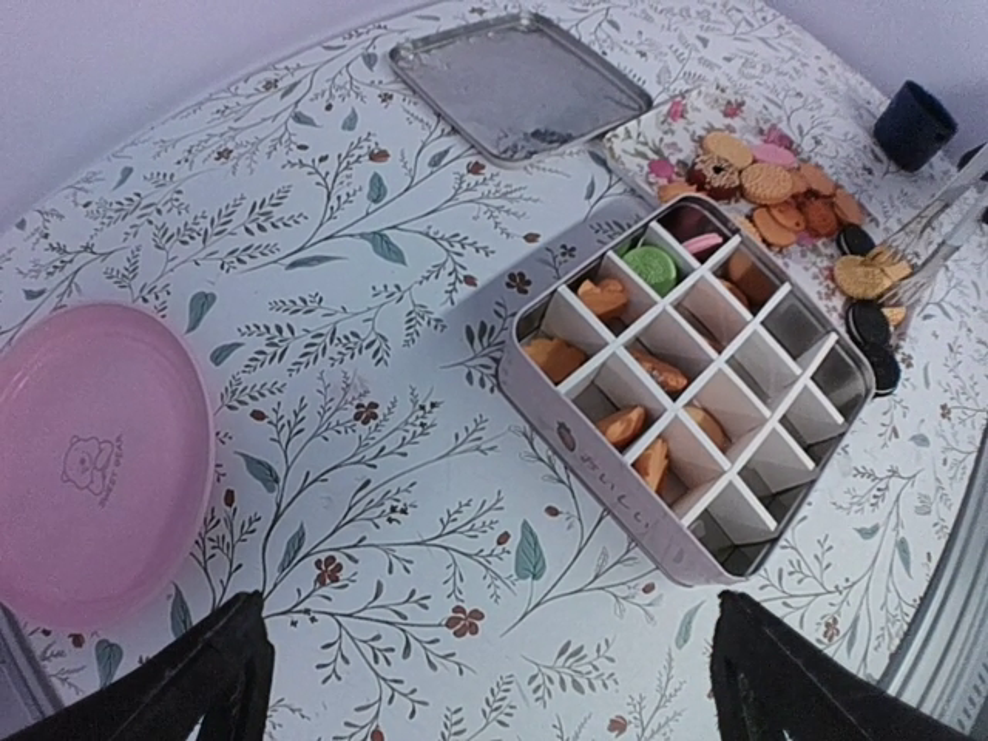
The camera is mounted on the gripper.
Does the end effector need a leftward or rightward shift to align with the round golden cookie located at (766, 184)?
Answer:
right
Up or down in my own frame, to aim at the metal tray located at (516, 84)?
Answer:
up
Would the gripper have to move left or right to meet the metal tray located at (516, 84)?
Answer:
right
How far away along the pointing direction is the round golden cookie located at (766, 184) from the gripper fingertips in cm? Just the number.
Answer:
34.9
From the tips of the fingers, how far is it to the pink plate located at (108, 451) in cm? Just the number.
Answer:
27.9
